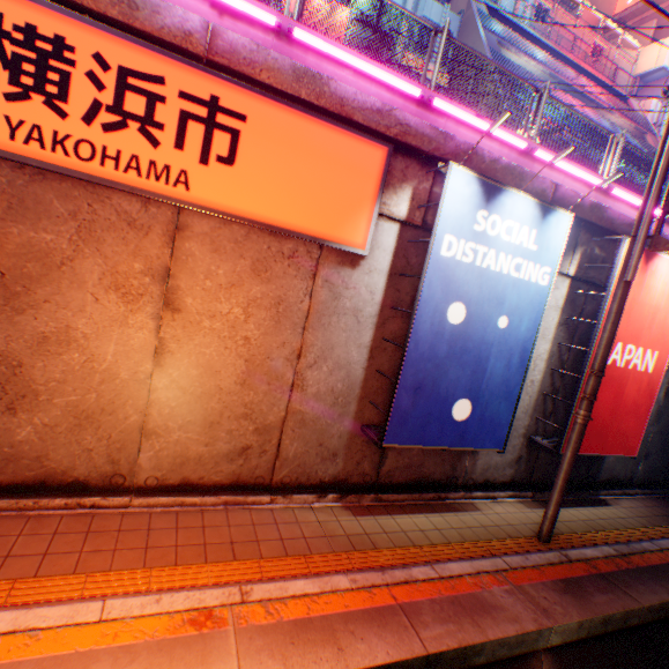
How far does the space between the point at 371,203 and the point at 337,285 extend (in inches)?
52.1

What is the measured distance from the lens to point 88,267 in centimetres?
450

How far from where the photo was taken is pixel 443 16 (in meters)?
18.7

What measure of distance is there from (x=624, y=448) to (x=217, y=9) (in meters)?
11.1

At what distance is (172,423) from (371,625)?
3.55 m

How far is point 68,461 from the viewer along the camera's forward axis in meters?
4.83

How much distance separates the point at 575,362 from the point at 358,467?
5431 millimetres

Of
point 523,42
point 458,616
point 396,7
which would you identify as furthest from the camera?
point 523,42

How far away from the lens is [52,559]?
159 inches

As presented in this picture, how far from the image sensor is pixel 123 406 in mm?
4954

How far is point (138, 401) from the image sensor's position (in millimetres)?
5016

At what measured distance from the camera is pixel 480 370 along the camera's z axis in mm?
6328

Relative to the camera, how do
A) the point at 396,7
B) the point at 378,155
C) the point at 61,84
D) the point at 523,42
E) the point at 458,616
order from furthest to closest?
the point at 523,42 > the point at 396,7 > the point at 378,155 > the point at 458,616 > the point at 61,84

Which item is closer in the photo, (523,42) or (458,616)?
(458,616)

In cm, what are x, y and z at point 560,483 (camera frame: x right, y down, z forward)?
(394, 259, 652)

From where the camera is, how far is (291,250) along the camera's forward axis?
5413mm

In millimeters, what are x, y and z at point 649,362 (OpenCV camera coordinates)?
(6802, 596, 8111)

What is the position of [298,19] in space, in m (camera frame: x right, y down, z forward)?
(-0.53, -4.64, 5.42)

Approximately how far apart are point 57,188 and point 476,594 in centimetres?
735

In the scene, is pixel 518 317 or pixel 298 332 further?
pixel 518 317

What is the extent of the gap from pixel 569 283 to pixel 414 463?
15.9 feet

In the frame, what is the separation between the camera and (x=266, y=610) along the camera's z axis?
405 centimetres

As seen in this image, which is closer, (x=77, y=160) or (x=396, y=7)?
(x=77, y=160)
